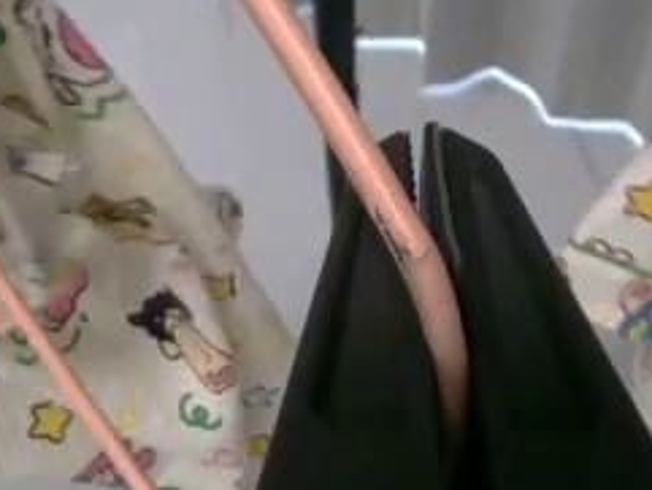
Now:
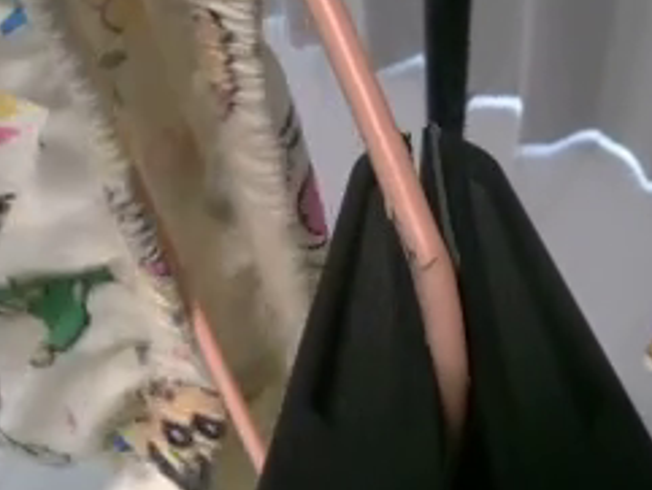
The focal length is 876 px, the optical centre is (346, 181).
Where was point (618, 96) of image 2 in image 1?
[517, 31]
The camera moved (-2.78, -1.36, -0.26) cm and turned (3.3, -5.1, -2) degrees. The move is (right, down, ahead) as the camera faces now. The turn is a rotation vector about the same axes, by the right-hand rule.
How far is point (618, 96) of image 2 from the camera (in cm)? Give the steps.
Same point in image 1: (517, 31)
Lens distortion: small
Without the rotation = (517, 31) rotated by (-3.3, 5.1, 2) degrees = (602, 87)
Parallax in x = 602 − 618 = -16 px
Pixels from centre = 602 − 346 = 256 px
Depth = (focal length × move right − pixels from centre × move ahead) ÷ parallax = (876 × (-2.78) − 256 × (-0.26)) ÷ (-16) = (-2435.28 − (-66.56)) ÷ (-16) = -2368.72 ÷ (-16) = 148.0 cm
